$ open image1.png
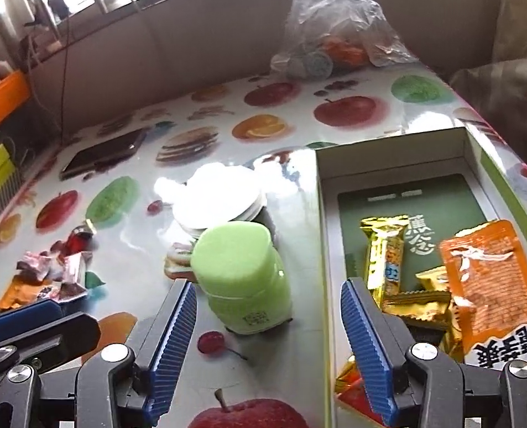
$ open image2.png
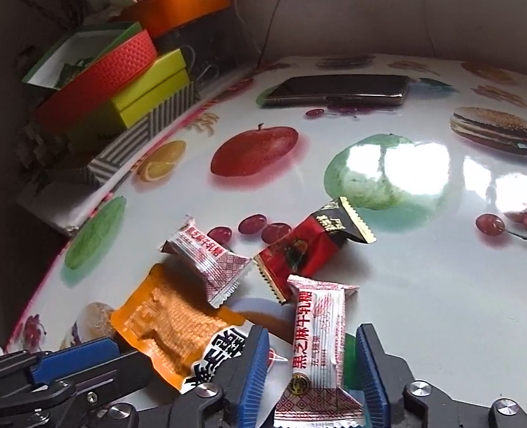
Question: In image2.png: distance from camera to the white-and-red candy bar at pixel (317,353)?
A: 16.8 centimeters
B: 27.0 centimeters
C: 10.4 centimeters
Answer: C: 10.4 centimeters

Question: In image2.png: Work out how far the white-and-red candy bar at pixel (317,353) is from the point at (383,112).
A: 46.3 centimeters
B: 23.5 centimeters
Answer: B: 23.5 centimeters

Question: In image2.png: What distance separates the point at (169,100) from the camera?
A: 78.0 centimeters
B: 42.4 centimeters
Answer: B: 42.4 centimeters

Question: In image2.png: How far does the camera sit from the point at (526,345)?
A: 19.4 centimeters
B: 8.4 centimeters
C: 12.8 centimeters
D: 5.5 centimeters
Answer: B: 8.4 centimeters

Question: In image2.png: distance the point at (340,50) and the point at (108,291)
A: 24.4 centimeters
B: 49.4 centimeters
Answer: B: 49.4 centimeters

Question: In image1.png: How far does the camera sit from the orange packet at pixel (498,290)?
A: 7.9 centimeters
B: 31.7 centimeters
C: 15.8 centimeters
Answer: C: 15.8 centimeters

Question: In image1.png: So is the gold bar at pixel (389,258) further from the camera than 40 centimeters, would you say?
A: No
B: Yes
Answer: A: No

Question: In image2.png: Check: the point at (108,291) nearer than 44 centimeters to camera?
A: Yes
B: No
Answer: A: Yes

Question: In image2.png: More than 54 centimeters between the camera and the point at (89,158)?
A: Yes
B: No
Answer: B: No

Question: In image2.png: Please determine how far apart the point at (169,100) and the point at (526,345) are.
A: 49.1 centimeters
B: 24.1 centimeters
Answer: A: 49.1 centimeters

